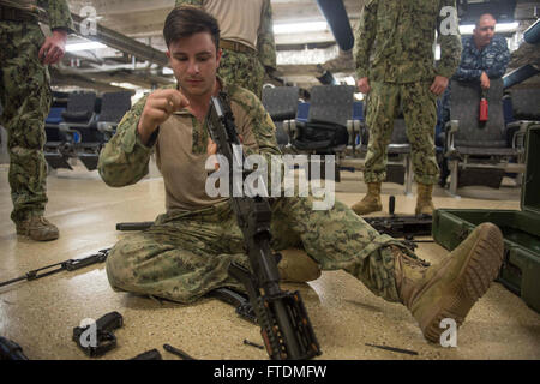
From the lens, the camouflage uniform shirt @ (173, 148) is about 119.7 cm away.
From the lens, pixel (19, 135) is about 171.9 cm away.
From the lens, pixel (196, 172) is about 120.6 cm away.
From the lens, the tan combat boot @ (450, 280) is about 89.6 cm away.
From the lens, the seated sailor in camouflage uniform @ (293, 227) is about 113.7 cm away.
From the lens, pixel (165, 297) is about 113.2 cm away.
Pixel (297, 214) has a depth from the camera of 112.2 cm.
